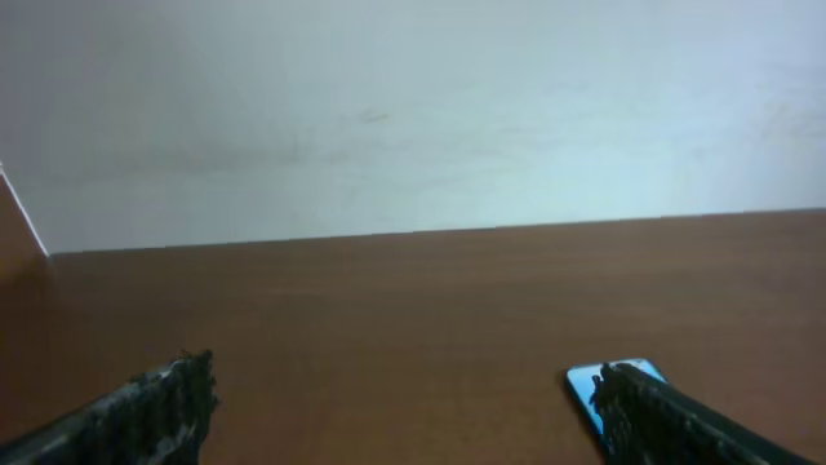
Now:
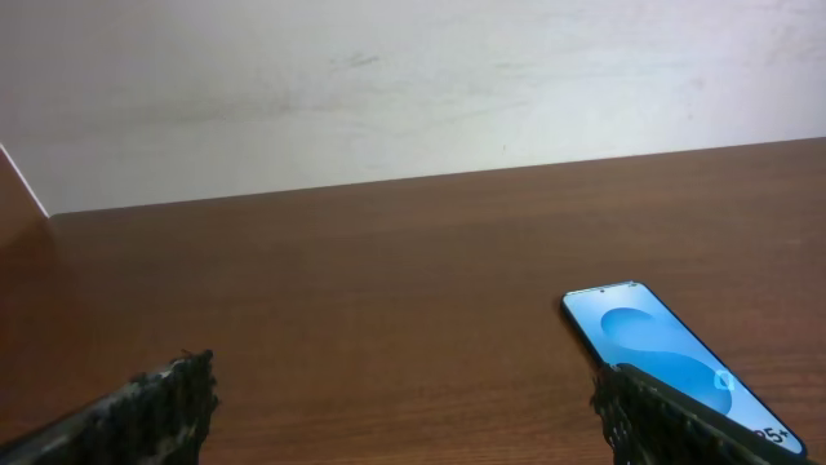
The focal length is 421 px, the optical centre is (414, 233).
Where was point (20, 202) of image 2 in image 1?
[20, 240]
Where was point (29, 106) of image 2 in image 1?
[41, 148]
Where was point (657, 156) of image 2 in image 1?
[657, 221]
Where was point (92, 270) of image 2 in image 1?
[86, 316]
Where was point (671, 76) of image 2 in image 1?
[670, 146]
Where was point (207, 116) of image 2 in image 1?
[215, 165]
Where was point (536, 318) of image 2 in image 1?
[538, 394]
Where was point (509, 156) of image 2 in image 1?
[511, 215]
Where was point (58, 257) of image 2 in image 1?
[53, 300]
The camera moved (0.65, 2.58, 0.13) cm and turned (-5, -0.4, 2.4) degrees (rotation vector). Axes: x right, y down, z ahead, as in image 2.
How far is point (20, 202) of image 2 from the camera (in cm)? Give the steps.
In image 1: (20, 240)
Lens distortion: small
Without the rotation = (20, 240) rotated by (5, 0.4, -2.4) degrees = (25, 220)
Parallax in y = 220 - 202 = 18 px
Pixels from centre = 220 - 233 = -13 px
Depth = (focal length · move down - pixels from centre · move ahead) / parallax = (421 · 2.58 - (-13) · 0.13) / 18 = (1086.18 - (-1.69)) / 18 = 1087.87 / 18 = 60.4 cm
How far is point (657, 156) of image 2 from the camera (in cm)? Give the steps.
In image 1: (657, 221)
Lens distortion: small
Without the rotation = (657, 221) rotated by (5, 0.4, -2.4) degrees = (661, 174)
Parallax in y = 174 - 156 = 18 px
Pixels from centre = 174 - 233 = -59 px
Depth = (focal length · move down - pixels from centre · move ahead) / parallax = (421 · 2.58 - (-59) · 0.13) / 18 = (1086.18 - (-7.67)) / 18 = 1093.85 / 18 = 60.8 cm
